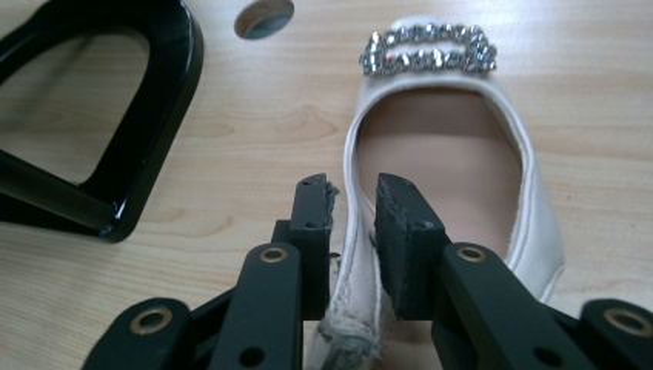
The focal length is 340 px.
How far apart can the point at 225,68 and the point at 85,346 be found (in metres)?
0.19

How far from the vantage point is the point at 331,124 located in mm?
196

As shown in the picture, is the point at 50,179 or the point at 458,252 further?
the point at 50,179

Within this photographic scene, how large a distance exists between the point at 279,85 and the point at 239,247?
0.11m

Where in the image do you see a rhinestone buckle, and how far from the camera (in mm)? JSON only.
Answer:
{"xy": [428, 62], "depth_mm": 152}

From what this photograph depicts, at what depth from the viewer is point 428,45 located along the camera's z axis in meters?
0.15

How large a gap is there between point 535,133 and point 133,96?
27.1 centimetres

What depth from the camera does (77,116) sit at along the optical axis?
10.37 inches

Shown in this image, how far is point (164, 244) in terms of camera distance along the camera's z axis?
0.19 m

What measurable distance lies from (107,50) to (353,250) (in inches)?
12.49

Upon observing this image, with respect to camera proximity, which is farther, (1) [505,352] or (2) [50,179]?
(2) [50,179]

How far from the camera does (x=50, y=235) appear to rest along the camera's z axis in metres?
0.21

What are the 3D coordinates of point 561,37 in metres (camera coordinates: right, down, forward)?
(0.130, -0.081, 0.183)

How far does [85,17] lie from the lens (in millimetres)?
316

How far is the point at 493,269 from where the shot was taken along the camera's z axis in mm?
67

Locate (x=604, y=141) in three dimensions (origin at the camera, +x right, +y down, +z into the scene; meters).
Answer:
(0.128, -0.020, 0.153)

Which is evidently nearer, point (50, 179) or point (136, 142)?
point (50, 179)

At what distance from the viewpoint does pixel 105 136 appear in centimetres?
24.4
